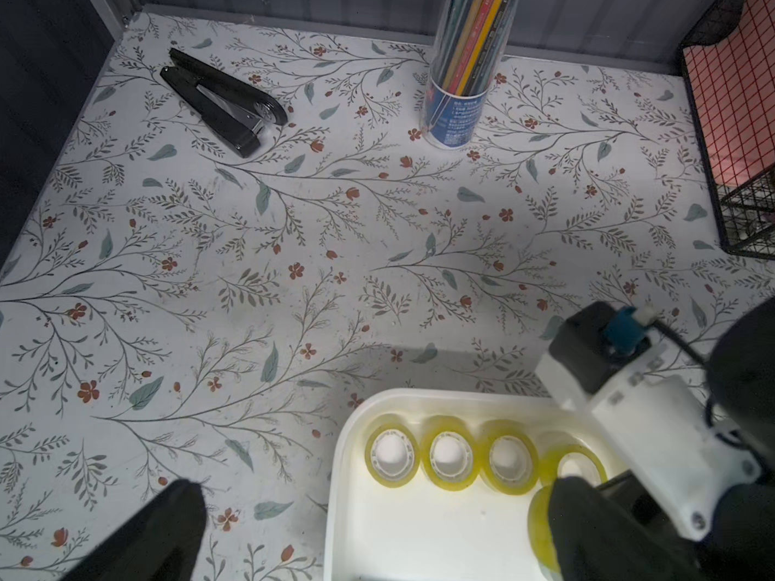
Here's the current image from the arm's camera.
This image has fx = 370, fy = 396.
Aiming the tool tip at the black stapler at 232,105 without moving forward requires 0.159 metres to the left and 0.072 metres up.
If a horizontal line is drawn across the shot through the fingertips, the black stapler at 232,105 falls above it.
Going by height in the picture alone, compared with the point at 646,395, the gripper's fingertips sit lower.
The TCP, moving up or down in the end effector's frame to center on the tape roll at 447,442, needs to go 0.167 metres down.
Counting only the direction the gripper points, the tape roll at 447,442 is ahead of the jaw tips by 0.164 metres.
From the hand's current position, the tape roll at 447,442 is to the right.
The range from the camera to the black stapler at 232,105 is 0.419 metres.
